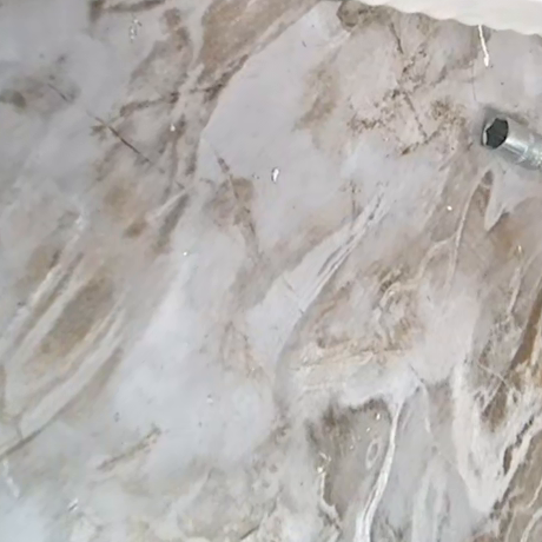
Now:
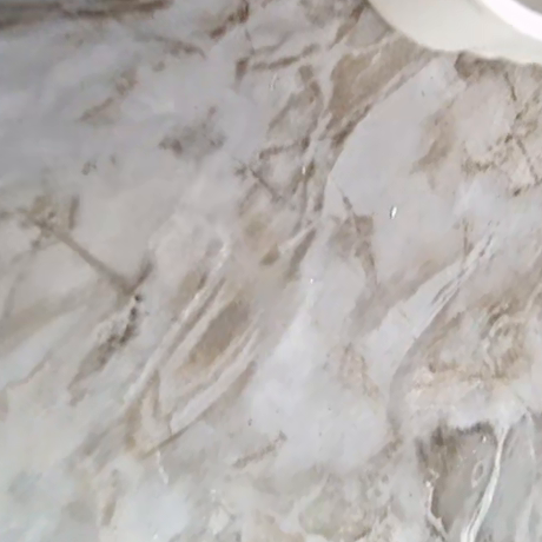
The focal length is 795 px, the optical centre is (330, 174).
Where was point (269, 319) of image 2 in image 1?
[136, 299]
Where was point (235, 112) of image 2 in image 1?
[89, 61]
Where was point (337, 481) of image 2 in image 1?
[220, 475]
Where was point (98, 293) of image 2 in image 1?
out of view
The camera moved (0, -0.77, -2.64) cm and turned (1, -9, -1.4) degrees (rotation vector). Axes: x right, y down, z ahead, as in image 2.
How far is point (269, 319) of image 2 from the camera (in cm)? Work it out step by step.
In image 1: (136, 299)
Lens distortion: small, but non-square pixels can throw off triangulation
Depth by eye ≈ 24.5 cm
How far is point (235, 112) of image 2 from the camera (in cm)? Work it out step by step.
In image 1: (89, 61)
Lens distortion: small, but non-square pixels can throw off triangulation
Depth by eye ≈ 24.5 cm
